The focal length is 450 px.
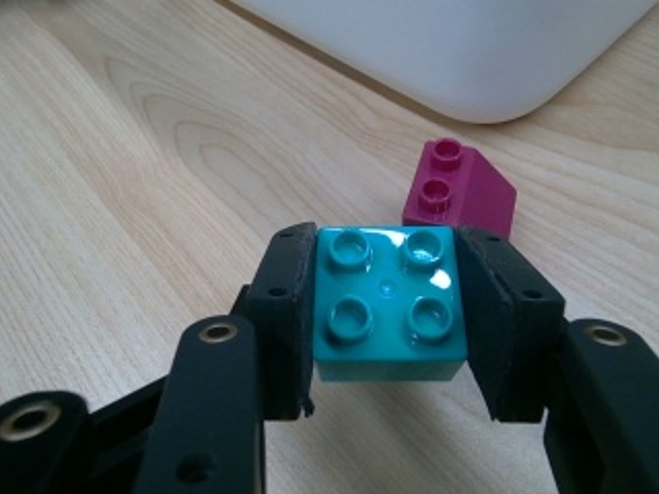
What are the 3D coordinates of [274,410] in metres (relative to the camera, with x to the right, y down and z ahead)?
(-0.009, 0.028, 0.078)

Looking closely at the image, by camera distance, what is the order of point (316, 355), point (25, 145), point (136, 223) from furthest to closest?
point (25, 145)
point (136, 223)
point (316, 355)

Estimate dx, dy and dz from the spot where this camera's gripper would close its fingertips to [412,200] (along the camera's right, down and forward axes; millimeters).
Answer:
(10, -20, 17)

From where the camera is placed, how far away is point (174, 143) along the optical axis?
198mm

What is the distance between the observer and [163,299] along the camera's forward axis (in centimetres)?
15.5

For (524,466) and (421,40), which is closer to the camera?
(524,466)

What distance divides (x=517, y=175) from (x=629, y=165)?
0.04m

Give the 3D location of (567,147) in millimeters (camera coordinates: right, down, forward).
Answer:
(92, -39, 168)

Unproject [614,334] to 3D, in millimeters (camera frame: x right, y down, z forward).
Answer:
(45, 14, 68)

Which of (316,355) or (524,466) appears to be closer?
(316,355)

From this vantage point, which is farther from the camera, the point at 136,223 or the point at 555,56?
the point at 136,223

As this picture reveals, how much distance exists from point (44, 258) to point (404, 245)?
0.477 feet

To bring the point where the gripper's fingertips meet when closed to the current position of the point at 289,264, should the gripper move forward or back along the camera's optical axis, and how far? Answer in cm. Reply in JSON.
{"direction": "back", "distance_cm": 2.7}

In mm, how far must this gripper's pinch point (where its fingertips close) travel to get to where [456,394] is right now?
44

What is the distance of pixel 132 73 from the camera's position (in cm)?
23.1

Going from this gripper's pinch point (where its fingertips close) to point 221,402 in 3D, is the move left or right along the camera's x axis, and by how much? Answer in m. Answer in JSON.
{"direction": "left", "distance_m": 0.027}

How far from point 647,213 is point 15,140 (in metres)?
0.27

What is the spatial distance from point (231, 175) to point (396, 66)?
3.06 inches

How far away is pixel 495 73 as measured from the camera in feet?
0.49

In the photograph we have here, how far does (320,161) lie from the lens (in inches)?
7.12

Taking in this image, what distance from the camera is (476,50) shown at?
143mm

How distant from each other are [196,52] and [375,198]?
0.14 meters

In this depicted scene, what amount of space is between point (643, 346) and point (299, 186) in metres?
0.13

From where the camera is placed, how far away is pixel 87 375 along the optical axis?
0.14 m

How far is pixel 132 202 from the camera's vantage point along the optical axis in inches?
7.16

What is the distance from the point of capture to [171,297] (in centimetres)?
15.5

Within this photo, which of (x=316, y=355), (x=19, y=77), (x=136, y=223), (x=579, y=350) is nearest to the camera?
(x=579, y=350)
